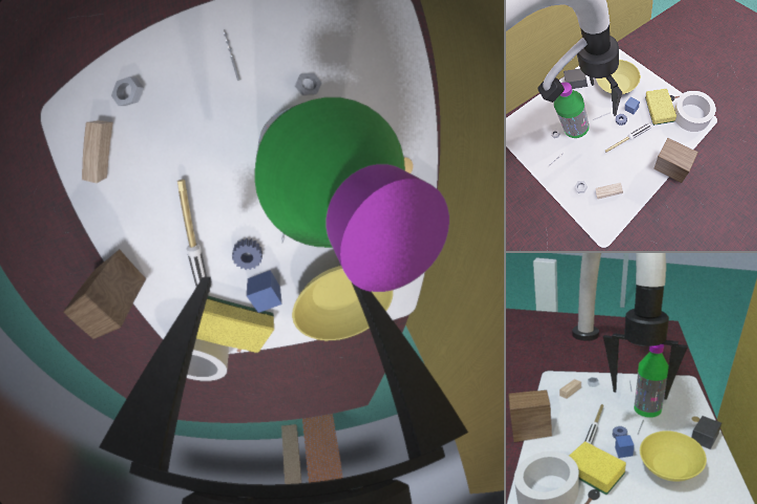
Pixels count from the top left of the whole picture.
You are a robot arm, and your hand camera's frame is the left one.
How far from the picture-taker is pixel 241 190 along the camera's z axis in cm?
21.5

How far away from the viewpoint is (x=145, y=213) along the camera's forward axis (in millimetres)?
231

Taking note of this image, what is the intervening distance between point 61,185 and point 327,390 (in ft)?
2.147

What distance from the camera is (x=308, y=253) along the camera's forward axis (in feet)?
0.826

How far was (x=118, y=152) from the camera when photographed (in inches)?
7.59

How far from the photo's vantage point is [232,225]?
0.236m

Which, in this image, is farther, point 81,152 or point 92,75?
point 81,152

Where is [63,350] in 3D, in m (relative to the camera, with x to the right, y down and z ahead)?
(-2.106, 1.066, 1.760)

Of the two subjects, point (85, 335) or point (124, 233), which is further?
point (85, 335)

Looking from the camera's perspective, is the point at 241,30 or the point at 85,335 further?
the point at 85,335

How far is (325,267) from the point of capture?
10.29 inches

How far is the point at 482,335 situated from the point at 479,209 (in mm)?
316

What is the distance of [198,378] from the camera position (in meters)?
0.338

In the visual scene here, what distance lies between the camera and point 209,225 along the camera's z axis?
23.7cm

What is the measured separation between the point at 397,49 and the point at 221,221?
25.6 centimetres

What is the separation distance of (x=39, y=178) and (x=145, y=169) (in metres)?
0.181

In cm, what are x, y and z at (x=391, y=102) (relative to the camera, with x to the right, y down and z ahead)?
(12.9, -14.3, 15.4)
